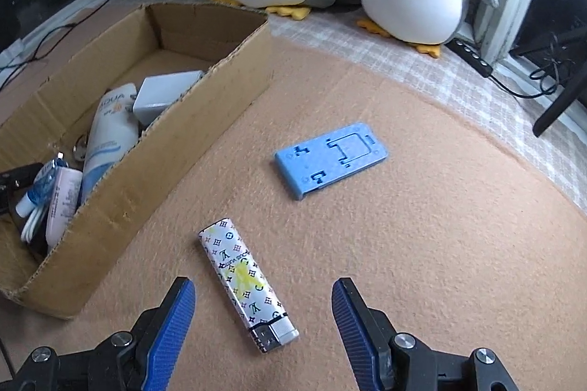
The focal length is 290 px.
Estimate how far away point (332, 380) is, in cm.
13.5
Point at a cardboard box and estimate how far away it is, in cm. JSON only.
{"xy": [223, 41], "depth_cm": 23.2}
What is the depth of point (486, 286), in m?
0.14
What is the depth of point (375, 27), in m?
0.27
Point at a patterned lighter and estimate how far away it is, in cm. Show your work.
Position in the image: (251, 293)
Edge pixels: (229, 296), (263, 275)
Apparent span = sqrt((263 - 229)^2 + (296 - 275)^2) = 40 px
Real span ≈ 2.2 cm
Depth = focal length * real span / apparent span = 290 * 2.2 / 40 = 15.9 cm
